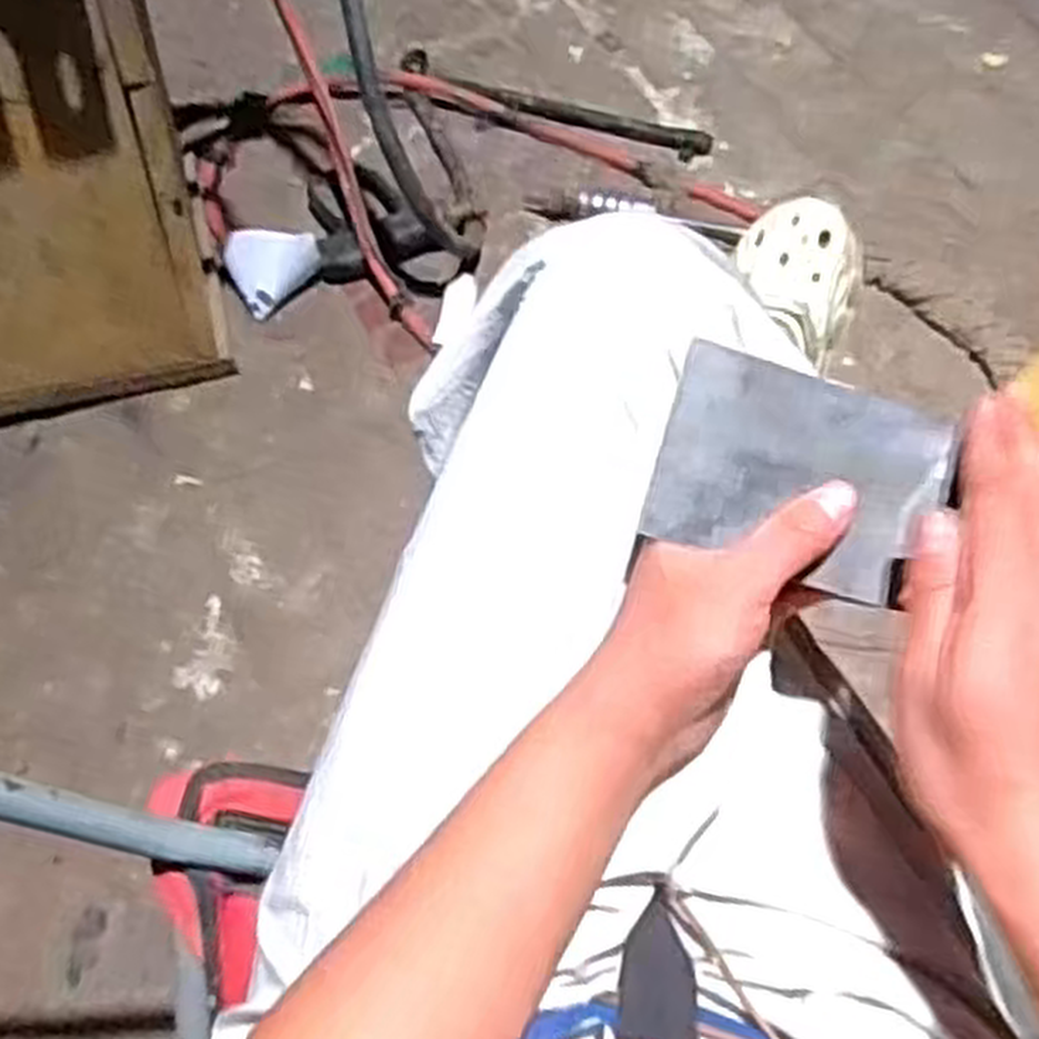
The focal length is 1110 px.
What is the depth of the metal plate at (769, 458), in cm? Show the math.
Edges: (669, 412), (953, 501)
True size ≈ 11.0 cm
Size in pixels = √((953 - 669)² + (501 - 412)²) = 298 px
Distance = focal length × true size / size in pixels = 1110 × 11.0 / 298 = 41.0 cm
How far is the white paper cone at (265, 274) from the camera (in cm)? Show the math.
Edges: (223, 263), (321, 263)
True size ≈ 11.3 cm
Size in pixels = 321 - 223 = 98 px
Distance = focal length × true size / size in pixels = 1110 × 11.3 / 98 = 128.0 cm
